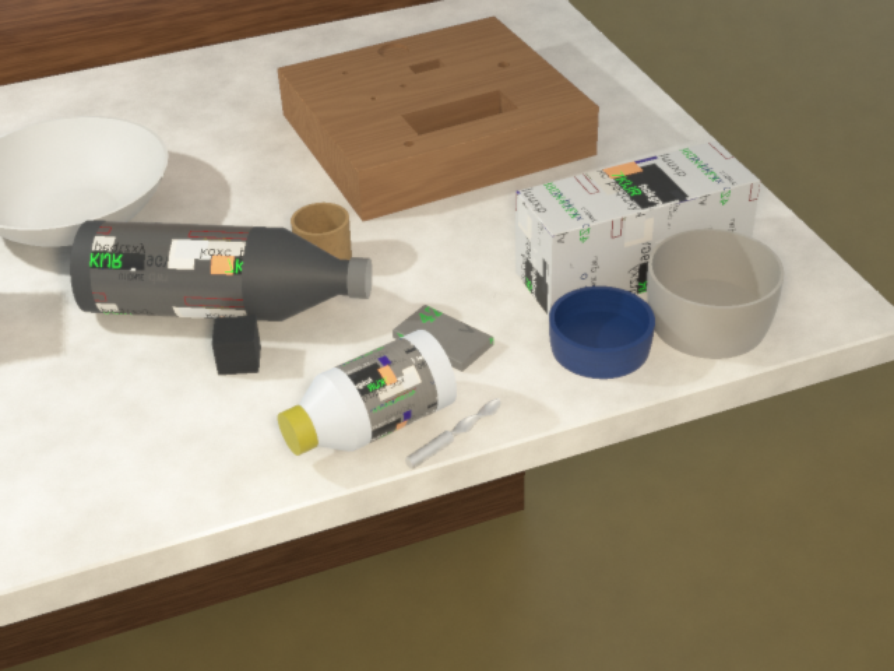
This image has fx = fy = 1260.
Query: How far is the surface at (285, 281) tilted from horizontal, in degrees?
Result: 65 deg.
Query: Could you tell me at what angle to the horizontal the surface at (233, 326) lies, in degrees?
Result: 0 deg.
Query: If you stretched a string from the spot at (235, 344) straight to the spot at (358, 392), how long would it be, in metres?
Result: 0.123 metres.
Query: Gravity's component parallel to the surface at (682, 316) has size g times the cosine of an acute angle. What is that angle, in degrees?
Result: 2 deg.
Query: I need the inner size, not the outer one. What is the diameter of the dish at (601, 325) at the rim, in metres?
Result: 0.066 metres.
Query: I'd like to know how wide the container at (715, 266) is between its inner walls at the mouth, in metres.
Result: 0.089 metres.
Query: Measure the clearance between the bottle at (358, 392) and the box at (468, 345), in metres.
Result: 0.024 metres.
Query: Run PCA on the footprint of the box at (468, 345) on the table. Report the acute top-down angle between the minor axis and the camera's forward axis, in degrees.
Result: 39 deg.
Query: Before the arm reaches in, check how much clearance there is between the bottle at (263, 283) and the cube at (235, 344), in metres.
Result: 0.007 metres.
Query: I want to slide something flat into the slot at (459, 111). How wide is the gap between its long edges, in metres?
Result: 0.037 metres.
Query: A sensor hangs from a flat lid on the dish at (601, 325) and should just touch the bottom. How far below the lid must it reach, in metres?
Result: 0.020 metres.
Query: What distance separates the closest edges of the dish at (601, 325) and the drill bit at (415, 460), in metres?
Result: 0.060 metres.
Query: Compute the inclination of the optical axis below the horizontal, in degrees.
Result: 40 deg.
